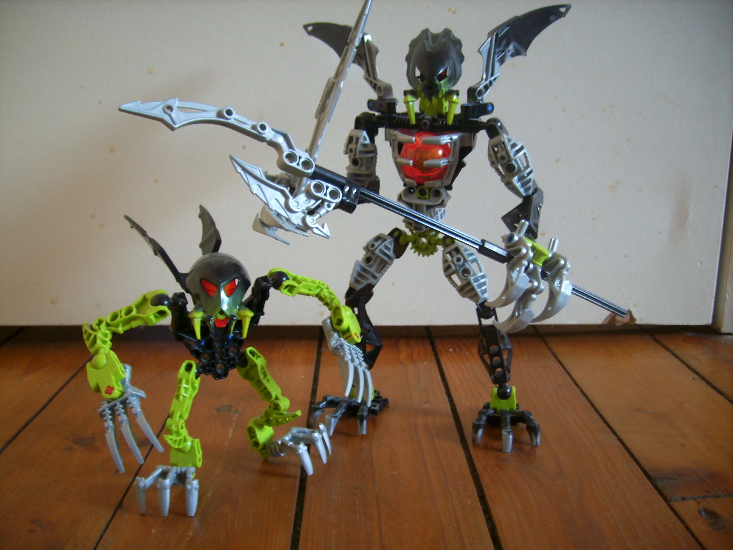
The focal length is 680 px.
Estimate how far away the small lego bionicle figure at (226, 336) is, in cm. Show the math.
Edges: (200, 206), (198, 489)
Real size ≈ 15.7 cm
Size in pixels = √((200 - 198)² + (489 - 206)²) = 283 px
Distance from the camera = focal length · real size / size in pixels = 680 · 15.7 / 283 = 37.7 cm
